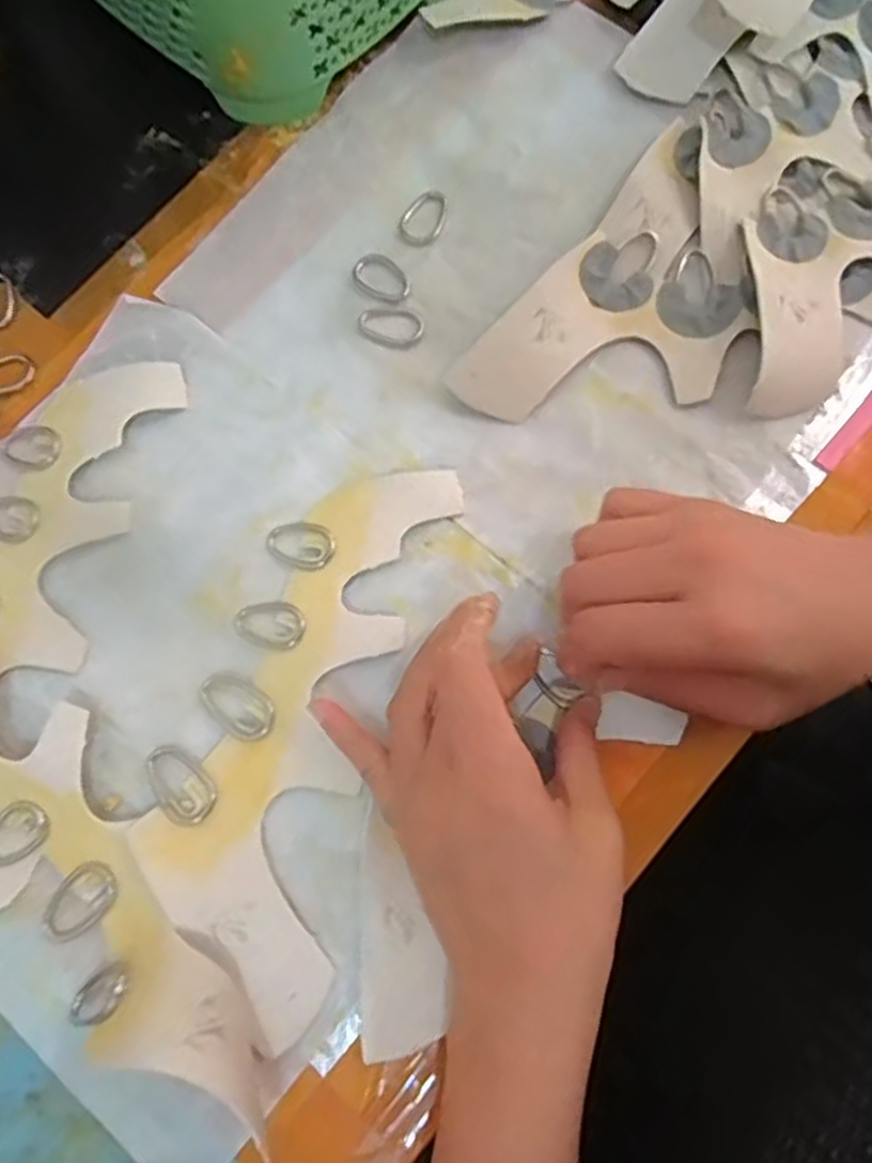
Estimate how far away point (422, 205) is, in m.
0.366
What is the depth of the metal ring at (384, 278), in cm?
36.0
